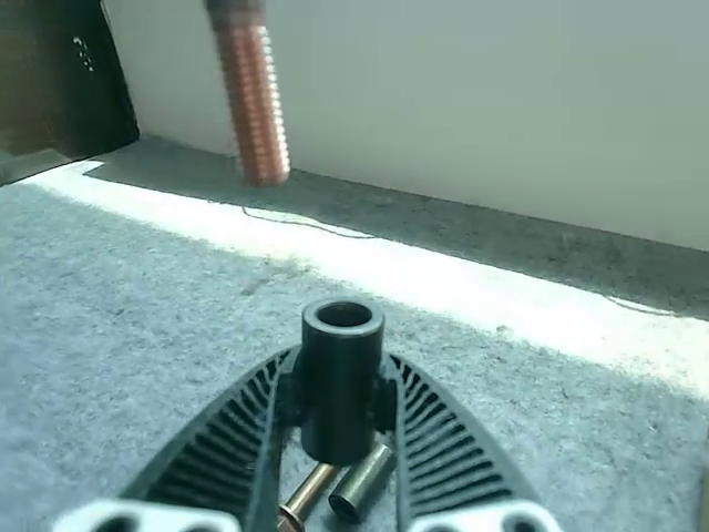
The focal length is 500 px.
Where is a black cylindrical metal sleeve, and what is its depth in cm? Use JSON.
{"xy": [343, 331], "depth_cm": 10.8}
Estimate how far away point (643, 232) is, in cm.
43.2
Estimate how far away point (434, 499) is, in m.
0.080
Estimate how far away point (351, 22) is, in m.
0.483
